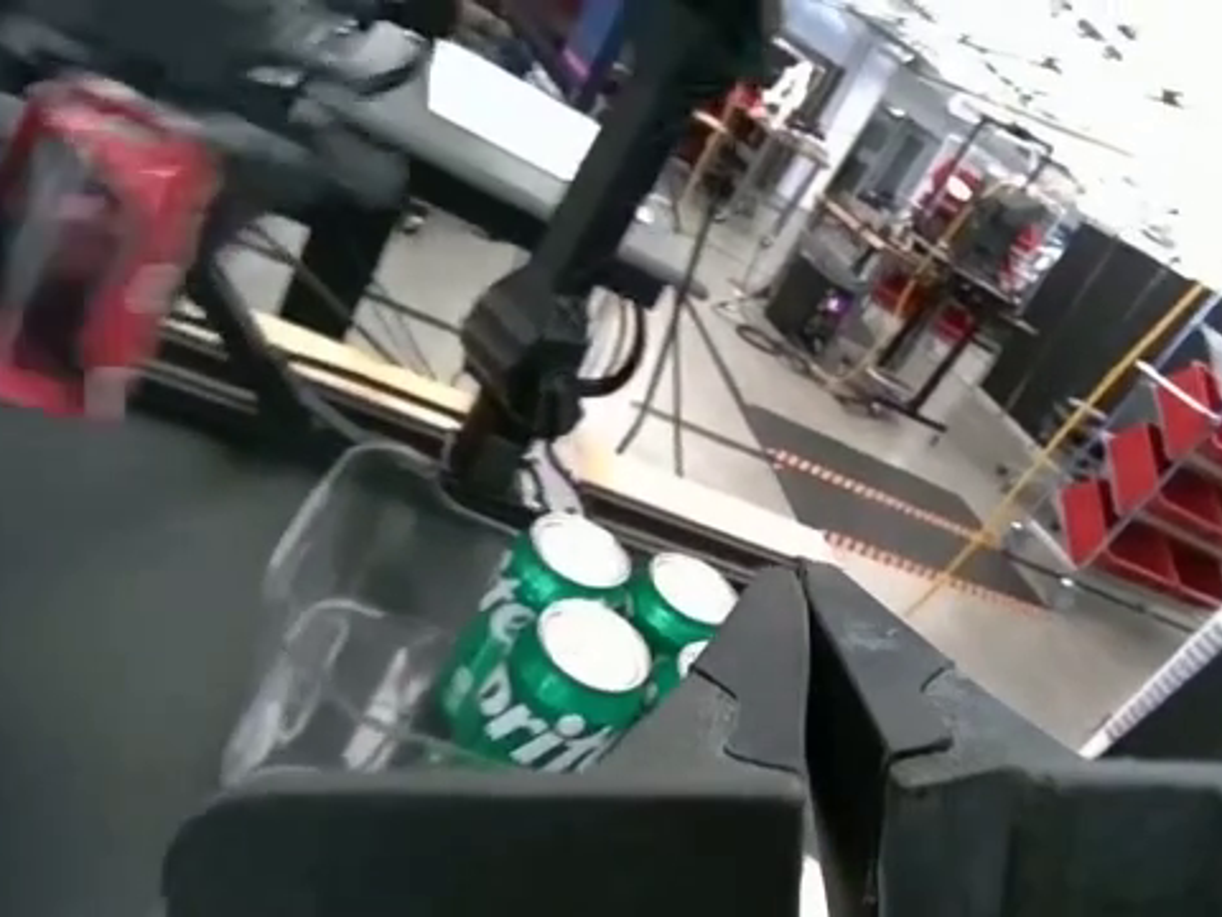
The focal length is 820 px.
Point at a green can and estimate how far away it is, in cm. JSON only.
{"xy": [568, 561], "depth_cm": 41.3}
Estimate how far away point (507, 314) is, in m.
0.574
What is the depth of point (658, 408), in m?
3.122
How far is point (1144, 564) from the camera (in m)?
3.607
